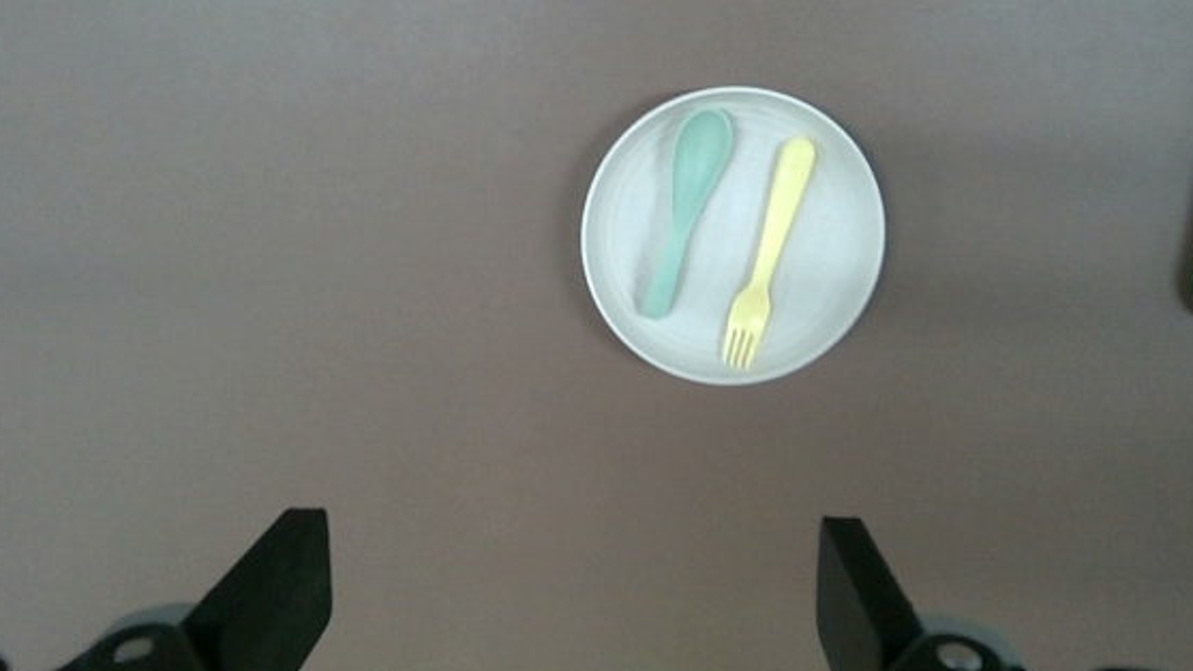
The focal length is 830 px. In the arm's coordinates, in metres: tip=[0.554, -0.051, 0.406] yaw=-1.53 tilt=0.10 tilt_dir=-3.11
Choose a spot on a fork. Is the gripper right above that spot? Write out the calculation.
Fork: at (752, 309)
Spot straight below the gripper: (613, 231)
Gap right in the picture ~ 0.094 m
Gap up in the picture ~ -0.056 m
Picture right, in the arm's axes = (cos(yaw), sin(yaw)) = (cos(-1.53), sin(-1.53)) = (0.041, -0.999)
Picture up, in the arm's axes = (-sin(yaw), cos(yaw)) = (0.999, 0.041)
Move = gap right * picture right + gap up * picture up = 0.094 * (0.041, -0.999) + (-0.056) * (0.999, 0.041) = (-0.052, -0.096) m
Target = tip + move = (0.554, -0.051) + (-0.052, -0.096) = (0.502, -0.147) m
Distance to move = sqrt((-0.052)**2 + (-0.096)**2) = 0.109 m
Lined up (within 0.02 m)? 0.109 >= 0.02, so no
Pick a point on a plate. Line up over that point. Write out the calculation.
Plate: at (832, 256)
Spot straight below the gripper: (613, 231)
Gap right in the picture ~ 0.148 m
Gap up in the picture ~ -0.019 m
Picture right, in the arm's axes = (cos(yaw), sin(yaw)) = (cos(-1.53), sin(-1.53)) = (0.041, -0.999)
Picture up, in the arm's axes = (-sin(yaw), cos(yaw)) = (0.999, 0.041)
Move = gap right * picture right + gap up * picture up = 0.148 * (0.041, -0.999) + (-0.019) * (0.999, 0.041) = (-0.013, -0.149) m
Target = tip + move = (0.554, -0.051) + (-0.013, -0.149) = (0.541, -0.200) m
Distance to move = sqrt((-0.013)**2 + (-0.149)**2) = 0.150 m
Lined up to begin with (within 0.02 m)? 0.150 >= 0.02, so no
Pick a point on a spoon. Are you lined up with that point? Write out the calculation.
Spoon: at (703, 138)
Spot straight below the gripper: (613, 231)
Gap right in the picture ~ 0.060 m
Gap up in the picture ~ 0.063 m
Picture right, in the arm's axes = (cos(yaw), sin(yaw)) = (cos(-1.53), sin(-1.53)) = (0.041, -0.999)
Picture up, in the arm's axes = (-sin(yaw), cos(yaw)) = (0.999, 0.041)
Move = gap right * picture right + gap up * picture up = 0.060 * (0.041, -0.999) + 0.063 * (0.999, 0.041) = (0.065, -0.057) m
Target = tip + move = (0.554, -0.051) + (0.065, -0.057) = (0.619, -0.108) m
Distance to move = sqrt(0.065**2 + (-0.057)**2) = 0.086 m
Lined up (within 0.02 m)? 0.086 >= 0.02, so no
